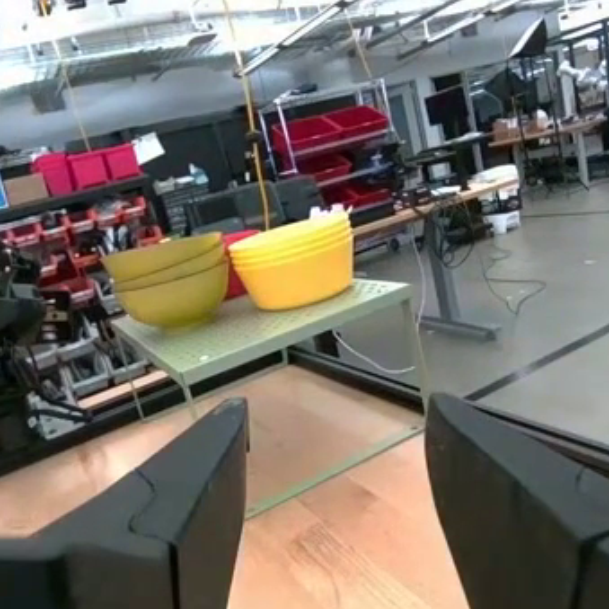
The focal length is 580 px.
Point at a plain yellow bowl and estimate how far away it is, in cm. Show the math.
Position in the image: (175, 304)
Edge pixels: (124, 310), (225, 290)
Apparent size = sqrt((225 - 124)**2 + (310 - 290)**2) = 103 px
Physical size ~ 9.5 cm
Depth = focal length * physical size / apparent size = 580 * 9.5 / 103 = 53.5 cm
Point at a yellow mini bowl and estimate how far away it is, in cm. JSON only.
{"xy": [207, 261], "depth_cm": 52.6}
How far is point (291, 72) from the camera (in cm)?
484.1
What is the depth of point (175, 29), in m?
4.49
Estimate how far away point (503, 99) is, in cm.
524.2
